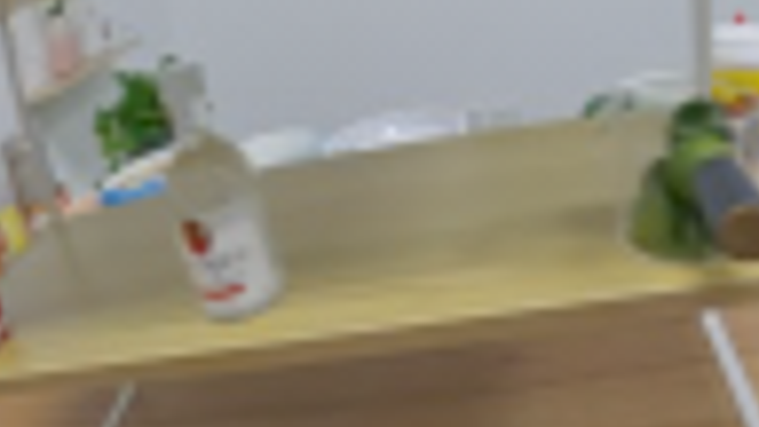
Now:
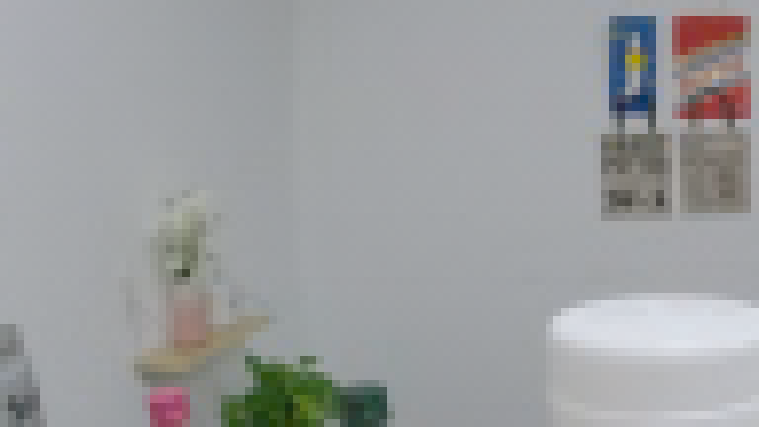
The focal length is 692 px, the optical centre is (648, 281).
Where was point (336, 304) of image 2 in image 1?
[202, 28]
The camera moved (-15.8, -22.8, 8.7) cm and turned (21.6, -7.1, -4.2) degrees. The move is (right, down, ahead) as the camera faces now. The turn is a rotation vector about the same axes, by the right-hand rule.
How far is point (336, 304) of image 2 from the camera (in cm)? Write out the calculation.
In image 1: (202, 28)
Lens distortion: too large to triangulate
Estimated depth ≈ 193.0 cm
